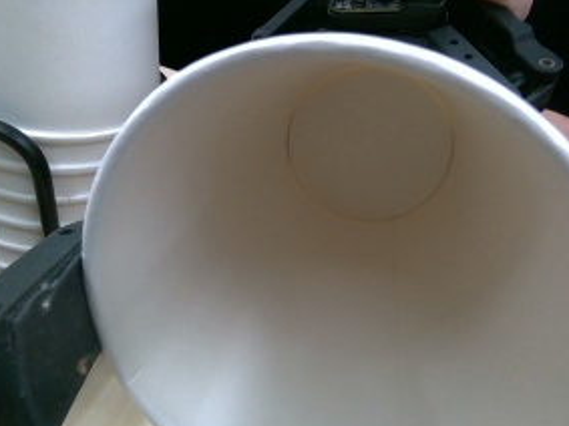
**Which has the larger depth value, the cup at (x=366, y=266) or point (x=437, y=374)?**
The cup at (x=366, y=266).

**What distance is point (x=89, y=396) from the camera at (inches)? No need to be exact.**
8 inches.

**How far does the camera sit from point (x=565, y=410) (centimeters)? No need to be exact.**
7 centimeters.

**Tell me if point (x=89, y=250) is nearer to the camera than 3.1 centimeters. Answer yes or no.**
No.

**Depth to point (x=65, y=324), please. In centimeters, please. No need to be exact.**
7 centimeters.

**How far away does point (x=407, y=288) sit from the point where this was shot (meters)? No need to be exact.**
0.12 meters.

